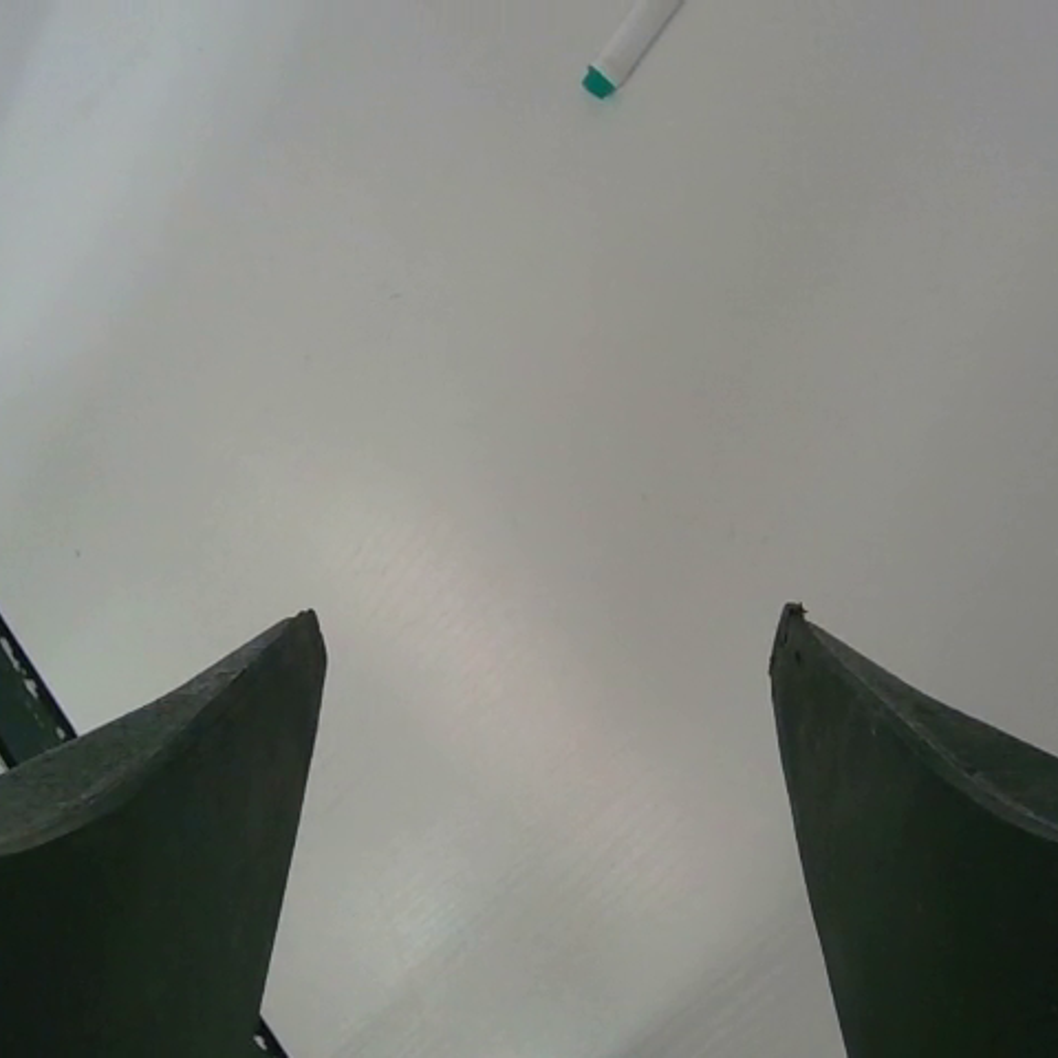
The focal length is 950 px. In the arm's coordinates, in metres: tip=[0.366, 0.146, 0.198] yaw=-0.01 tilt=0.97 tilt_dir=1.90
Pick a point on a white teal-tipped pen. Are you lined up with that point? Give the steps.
White teal-tipped pen: at (622, 54)
Going straight down, the gripper lands at: (789, 580)
Error right in the image ≈ -0.058 m
Error up in the image ≈ 0.186 m
Image right, in the arm's axes = (cos(yaw), sin(yaw)) = (cos(-0.01), sin(-0.01)) = (1.000, -0.010)
Image up, in the arm's axes = (-sin(yaw), cos(yaw)) = (0.010, 1.000)
Move = error right × image right + error up × image up = -0.058 × (1.000, -0.010) + 0.186 × (0.010, 1.000) = (-0.056, 0.187) m
New position = tip + move = (0.366, 0.146) + (-0.056, 0.187) = (0.310, 0.333) m
Distance to move = √((-0.056)² + 0.187²) = 0.195 m
Lined up (within 0.02 m)? 0.195 ≥ 0.02, so no
